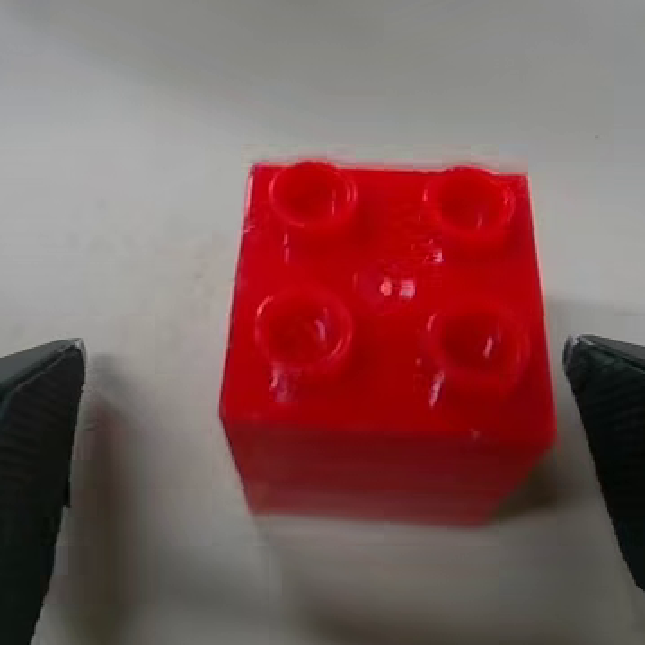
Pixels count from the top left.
the red cube at (387, 369) grasp width = 3.4 cm
